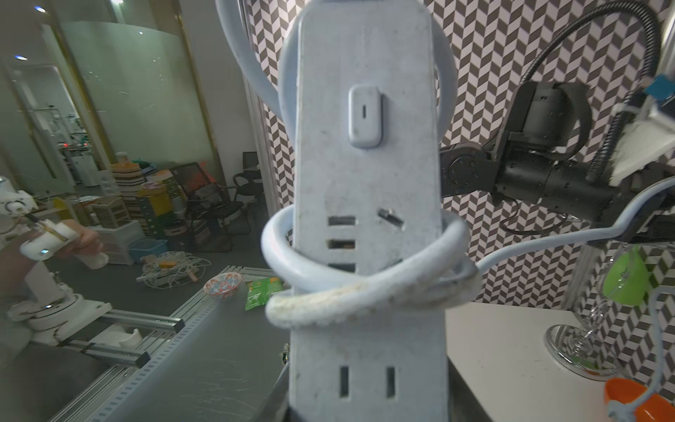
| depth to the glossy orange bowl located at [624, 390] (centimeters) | 51.3 |
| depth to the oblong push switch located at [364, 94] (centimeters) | 7.1 |
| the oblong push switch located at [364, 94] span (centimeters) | 1.9 |
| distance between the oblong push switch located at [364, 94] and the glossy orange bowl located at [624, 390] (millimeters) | 840 |
